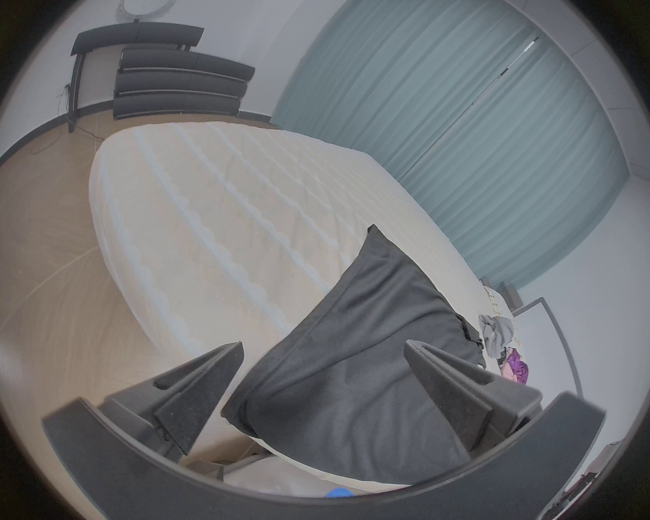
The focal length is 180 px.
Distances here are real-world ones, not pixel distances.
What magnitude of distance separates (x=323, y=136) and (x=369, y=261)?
181.0 cm

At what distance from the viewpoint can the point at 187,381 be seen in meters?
0.05

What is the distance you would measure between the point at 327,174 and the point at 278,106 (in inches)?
79.87

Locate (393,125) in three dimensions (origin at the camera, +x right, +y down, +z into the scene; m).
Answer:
(0.603, -1.169, 1.234)

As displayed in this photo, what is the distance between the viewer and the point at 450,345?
0.32 metres

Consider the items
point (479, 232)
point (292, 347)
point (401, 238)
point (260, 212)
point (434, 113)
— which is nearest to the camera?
point (292, 347)

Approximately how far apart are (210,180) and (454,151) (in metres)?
1.71

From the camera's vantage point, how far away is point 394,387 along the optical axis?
0.591 feet

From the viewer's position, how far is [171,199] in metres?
0.16

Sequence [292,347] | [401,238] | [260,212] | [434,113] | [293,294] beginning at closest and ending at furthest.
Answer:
[292,347] < [293,294] < [260,212] < [401,238] < [434,113]

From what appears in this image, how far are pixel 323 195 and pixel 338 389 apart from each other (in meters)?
0.34

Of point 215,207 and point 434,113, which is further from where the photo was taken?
point 434,113

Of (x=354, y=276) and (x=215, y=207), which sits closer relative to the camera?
(x=215, y=207)

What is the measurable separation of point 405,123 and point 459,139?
474mm

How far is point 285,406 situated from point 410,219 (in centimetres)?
74.3

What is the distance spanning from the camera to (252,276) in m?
0.18

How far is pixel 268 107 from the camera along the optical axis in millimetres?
1562

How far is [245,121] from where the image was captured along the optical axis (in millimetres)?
1465

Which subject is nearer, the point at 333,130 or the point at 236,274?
the point at 236,274

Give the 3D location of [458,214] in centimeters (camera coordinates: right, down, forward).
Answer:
(119.0, -40.5, 130.1)

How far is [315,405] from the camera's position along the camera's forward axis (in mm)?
127

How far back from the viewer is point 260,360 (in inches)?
5.12

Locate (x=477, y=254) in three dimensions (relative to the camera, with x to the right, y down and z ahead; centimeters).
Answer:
(145.7, -5.2, 134.1)
